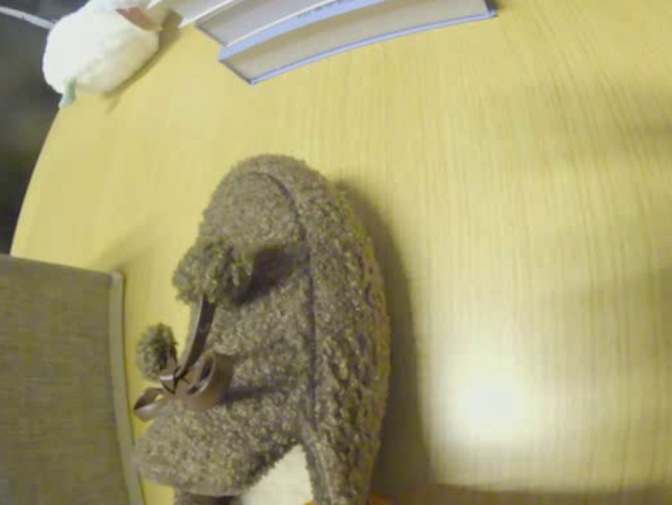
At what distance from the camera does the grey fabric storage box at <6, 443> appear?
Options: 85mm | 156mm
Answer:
156mm
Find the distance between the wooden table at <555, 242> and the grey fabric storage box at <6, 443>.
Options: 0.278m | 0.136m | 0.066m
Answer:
0.278m
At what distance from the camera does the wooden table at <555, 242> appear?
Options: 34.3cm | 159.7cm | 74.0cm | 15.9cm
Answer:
15.9cm
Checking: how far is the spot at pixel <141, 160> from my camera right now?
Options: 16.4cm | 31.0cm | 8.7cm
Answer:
31.0cm
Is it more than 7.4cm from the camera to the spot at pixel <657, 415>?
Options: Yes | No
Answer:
Yes
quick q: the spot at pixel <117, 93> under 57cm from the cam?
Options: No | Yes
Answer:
Yes
